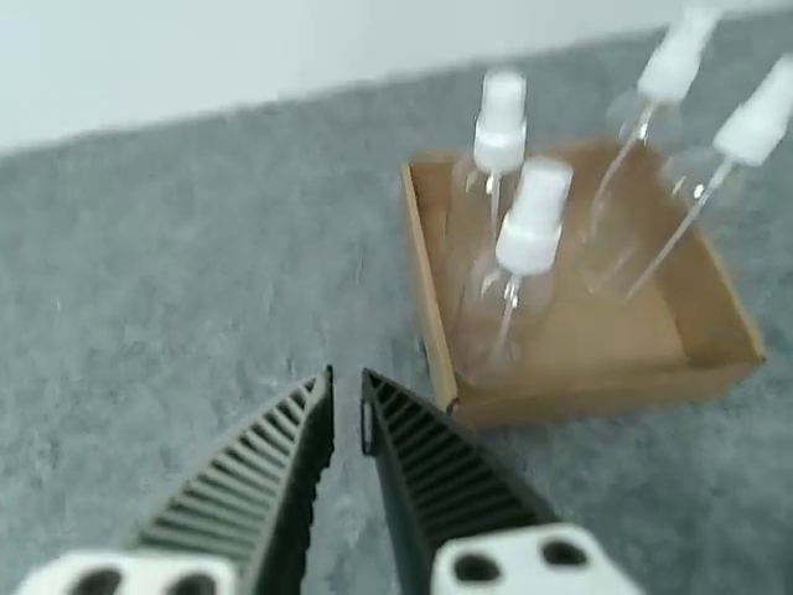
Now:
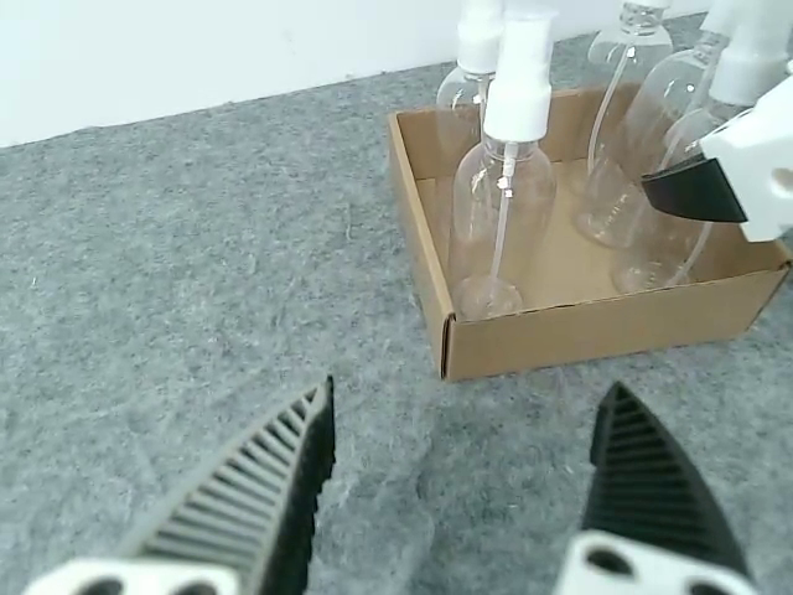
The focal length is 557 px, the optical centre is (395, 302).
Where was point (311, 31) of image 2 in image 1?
[319, 25]
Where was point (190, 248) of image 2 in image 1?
[209, 279]
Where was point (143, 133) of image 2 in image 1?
[152, 137]
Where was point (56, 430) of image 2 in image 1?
[104, 466]
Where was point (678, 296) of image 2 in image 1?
[658, 376]
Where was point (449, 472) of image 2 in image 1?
hidden
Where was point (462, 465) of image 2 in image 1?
hidden
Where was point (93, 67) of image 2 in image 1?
[97, 65]
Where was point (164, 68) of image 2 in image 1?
[169, 64]
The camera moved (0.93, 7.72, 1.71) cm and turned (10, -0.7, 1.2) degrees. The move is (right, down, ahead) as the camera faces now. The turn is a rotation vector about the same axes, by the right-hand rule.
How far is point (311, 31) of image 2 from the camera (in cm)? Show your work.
Same point in image 1: (319, 25)
Lens distortion: small
With the camera's turn undone = (319, 25) rotated by (-10, 0.7, -1.2) degrees = (326, 139)
Parallax in y = 139 − 31 = 108 px
Pixels from centre = 139 − 302 = -163 px
Depth = (focal length × move down − pixels from centre × move ahead) ÷ parallax = (557 × 7.72 − (-163) × 1.71) ÷ 108 = (4300.04 − (-278.73)) ÷ 108 = 4578.77 ÷ 108 = 42.4 cm
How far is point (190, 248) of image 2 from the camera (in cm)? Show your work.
Same point in image 1: (209, 279)
Lens distortion: small
With the camera's turn undone = (209, 279) rotated by (-10, 0.7, -1.2) degrees = (216, 380)
Parallax in y = 380 − 248 = 132 px
Pixels from centre = 380 − 302 = 78 px
Depth = (focal length × move down − pixels from centre × move ahead) ÷ parallax = (557 × 7.72 − 78 × 1.71) ÷ 132 = (4300.04 − 133.38) ÷ 132 = 4166.66 ÷ 132 = 31.6 cm
